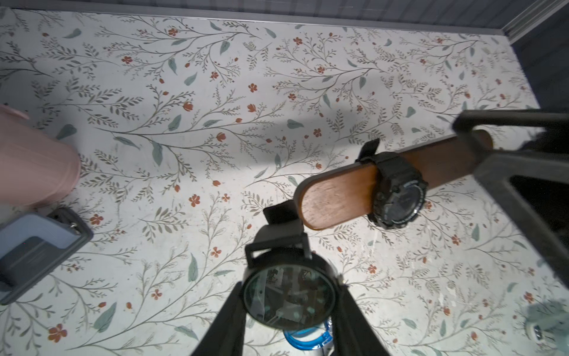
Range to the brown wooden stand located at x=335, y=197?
17.6 centimeters, roughly.

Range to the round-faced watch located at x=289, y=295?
9.2 centimeters, roughly.

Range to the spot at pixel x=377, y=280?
32.0 centimeters, roughly.

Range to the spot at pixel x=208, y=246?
28.8 centimeters, roughly.

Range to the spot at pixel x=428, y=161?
20.0 centimeters, roughly.

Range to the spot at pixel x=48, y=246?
24.0 centimeters, roughly.

